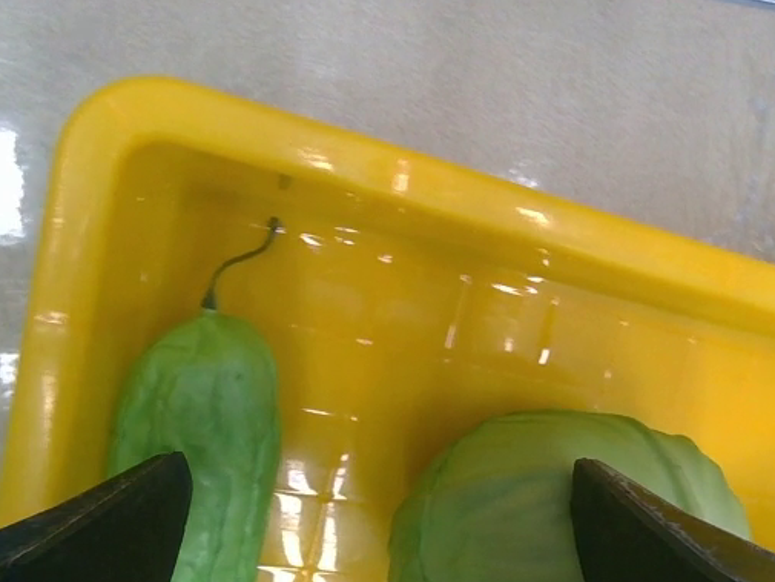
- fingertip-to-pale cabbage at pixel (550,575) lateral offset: Right 3.7 centimetres.
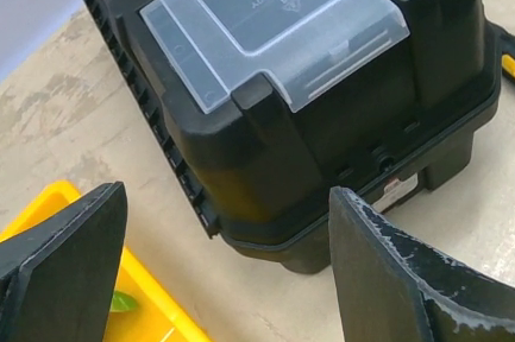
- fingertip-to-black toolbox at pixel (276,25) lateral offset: Right 2.0 centimetres.
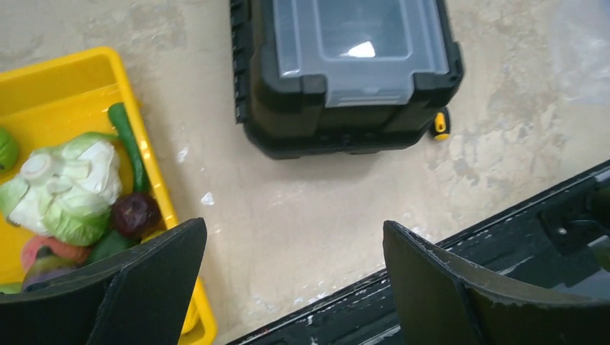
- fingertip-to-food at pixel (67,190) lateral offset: Left 24.0 centimetres.
